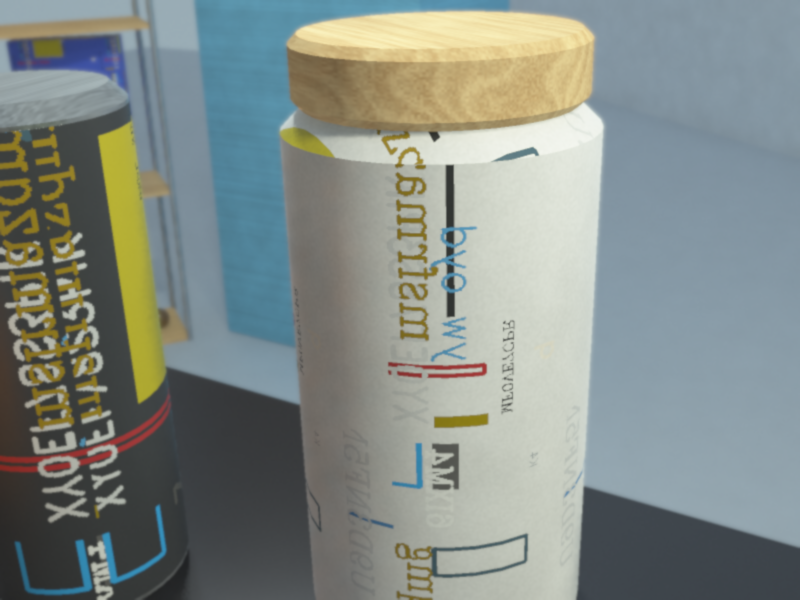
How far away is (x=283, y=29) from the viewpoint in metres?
1.668

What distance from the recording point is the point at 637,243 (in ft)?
8.015

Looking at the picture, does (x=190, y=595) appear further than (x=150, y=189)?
No

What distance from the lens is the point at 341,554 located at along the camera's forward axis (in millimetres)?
221

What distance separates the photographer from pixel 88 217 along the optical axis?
21.1 centimetres

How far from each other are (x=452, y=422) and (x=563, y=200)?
5.0 cm

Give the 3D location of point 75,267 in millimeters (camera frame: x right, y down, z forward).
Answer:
(-72, -7, 212)

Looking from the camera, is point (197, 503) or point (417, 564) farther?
point (197, 503)

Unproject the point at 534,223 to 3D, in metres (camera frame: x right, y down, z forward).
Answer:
(0.026, -0.015, 0.183)

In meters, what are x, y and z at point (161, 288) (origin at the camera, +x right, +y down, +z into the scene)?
(-0.559, -0.027, 2.244)

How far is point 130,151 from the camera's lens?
0.222 m

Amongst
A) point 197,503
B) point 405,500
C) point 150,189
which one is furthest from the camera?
point 150,189

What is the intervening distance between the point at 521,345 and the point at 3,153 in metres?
0.113

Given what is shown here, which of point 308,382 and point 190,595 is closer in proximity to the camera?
point 308,382

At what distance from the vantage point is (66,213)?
8.17 inches

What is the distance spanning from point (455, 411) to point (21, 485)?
0.109m

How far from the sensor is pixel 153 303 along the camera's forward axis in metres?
0.239

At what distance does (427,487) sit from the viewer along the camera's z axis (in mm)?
202

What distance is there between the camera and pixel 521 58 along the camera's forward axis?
0.173 metres

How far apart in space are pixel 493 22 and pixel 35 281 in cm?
11.4

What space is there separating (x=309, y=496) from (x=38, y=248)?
0.085 meters

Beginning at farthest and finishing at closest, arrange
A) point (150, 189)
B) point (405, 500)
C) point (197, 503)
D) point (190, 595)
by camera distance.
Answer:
point (150, 189) > point (197, 503) > point (190, 595) > point (405, 500)

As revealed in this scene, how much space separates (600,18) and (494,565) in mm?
4110
